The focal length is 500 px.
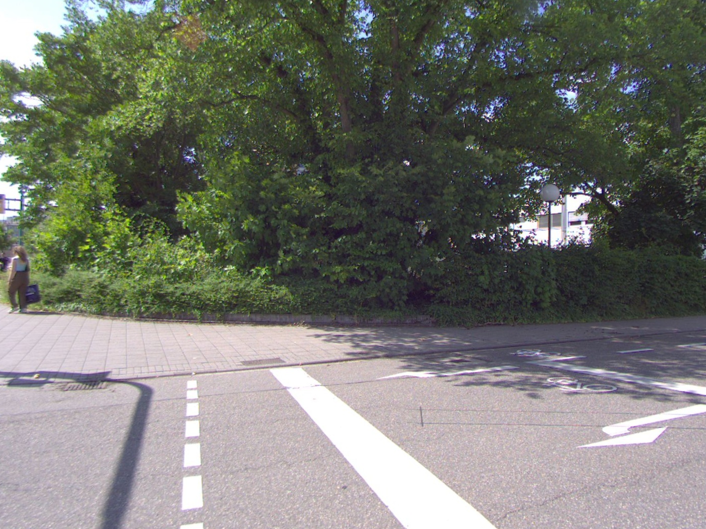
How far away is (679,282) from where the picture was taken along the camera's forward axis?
17.4m

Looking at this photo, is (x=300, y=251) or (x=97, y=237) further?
(x=97, y=237)

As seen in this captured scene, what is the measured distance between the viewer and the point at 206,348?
30.2ft

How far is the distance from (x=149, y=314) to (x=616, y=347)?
10.3 m

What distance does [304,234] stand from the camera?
41.0 feet

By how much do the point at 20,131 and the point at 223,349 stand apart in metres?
18.2

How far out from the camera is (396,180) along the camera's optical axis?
1172 centimetres

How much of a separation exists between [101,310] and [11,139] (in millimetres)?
13812

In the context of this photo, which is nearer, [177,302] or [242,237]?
[177,302]

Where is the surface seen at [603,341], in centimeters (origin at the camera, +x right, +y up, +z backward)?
(563, -165, -1137)

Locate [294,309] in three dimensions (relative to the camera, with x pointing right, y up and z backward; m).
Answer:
(-1.40, -1.03, -11.92)

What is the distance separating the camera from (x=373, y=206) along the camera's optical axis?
1362cm

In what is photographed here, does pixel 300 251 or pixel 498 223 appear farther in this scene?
pixel 498 223

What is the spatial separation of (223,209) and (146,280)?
2.62 metres

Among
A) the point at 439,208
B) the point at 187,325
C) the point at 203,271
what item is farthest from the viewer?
the point at 203,271

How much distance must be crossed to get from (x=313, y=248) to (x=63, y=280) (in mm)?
6894

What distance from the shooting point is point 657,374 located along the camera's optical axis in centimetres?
749

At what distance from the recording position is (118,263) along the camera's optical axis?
13.2m

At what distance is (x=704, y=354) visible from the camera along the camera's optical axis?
9383 mm

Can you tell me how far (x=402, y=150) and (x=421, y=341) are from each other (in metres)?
4.69

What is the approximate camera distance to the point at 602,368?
26.0ft

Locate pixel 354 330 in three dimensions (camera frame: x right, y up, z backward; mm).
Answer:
(22, -1476, -11728)

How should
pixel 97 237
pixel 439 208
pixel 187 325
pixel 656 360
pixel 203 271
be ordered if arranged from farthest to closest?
pixel 97 237, pixel 203 271, pixel 439 208, pixel 187 325, pixel 656 360
